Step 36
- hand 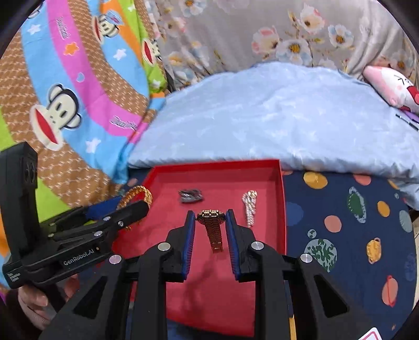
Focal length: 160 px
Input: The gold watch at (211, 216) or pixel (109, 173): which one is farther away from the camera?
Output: pixel (109, 173)
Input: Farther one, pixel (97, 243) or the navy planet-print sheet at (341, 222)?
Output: the navy planet-print sheet at (341, 222)
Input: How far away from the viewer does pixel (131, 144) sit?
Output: 0.436 metres
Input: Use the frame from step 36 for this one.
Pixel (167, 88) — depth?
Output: 0.851 metres
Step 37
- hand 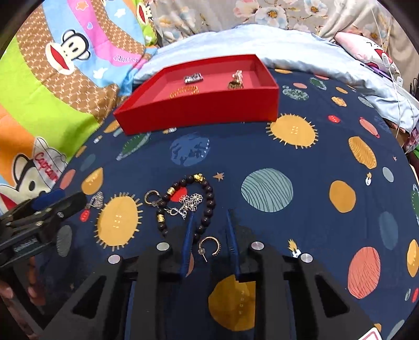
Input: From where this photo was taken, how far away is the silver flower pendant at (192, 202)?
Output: 0.150 metres
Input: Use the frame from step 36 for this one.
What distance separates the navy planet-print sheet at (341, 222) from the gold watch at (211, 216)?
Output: 0.202 metres
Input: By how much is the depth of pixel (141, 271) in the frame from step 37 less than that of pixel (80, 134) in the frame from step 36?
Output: 0.323 metres
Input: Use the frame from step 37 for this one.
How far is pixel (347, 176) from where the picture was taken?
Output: 0.129 metres
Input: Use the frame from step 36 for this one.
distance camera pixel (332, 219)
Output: 0.184 metres
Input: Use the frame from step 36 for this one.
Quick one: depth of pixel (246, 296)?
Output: 0.150 metres
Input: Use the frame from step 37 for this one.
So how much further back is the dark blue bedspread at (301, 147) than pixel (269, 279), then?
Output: 0.114 metres
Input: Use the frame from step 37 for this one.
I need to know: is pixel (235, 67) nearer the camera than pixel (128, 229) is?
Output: no
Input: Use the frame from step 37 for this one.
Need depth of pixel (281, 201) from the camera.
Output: 0.133 metres
